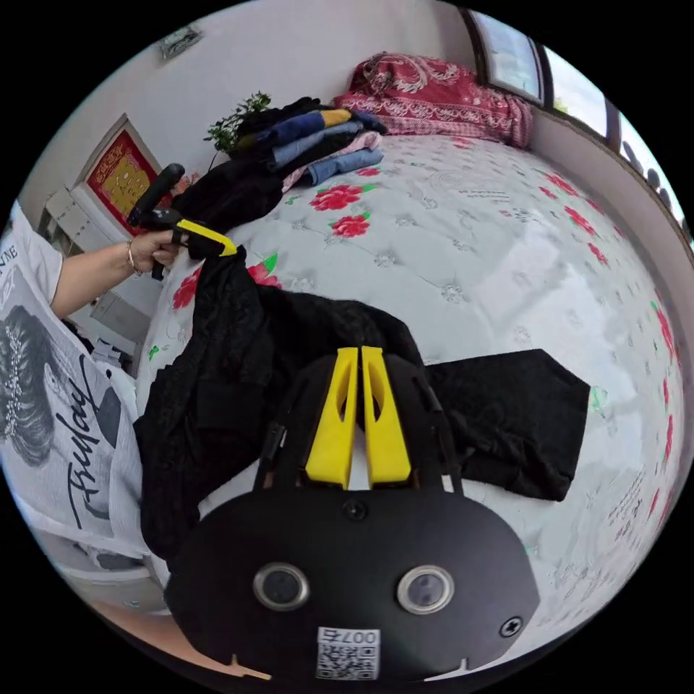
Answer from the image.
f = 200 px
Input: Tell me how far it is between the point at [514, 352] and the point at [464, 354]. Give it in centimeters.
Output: 6.2 cm
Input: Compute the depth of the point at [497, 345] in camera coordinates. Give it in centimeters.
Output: 19.3 cm
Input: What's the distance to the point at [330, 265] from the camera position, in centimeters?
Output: 28.1 cm
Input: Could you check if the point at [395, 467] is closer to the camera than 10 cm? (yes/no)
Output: Yes
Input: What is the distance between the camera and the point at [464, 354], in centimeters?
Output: 19.8 cm
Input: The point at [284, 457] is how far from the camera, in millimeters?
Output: 63 mm
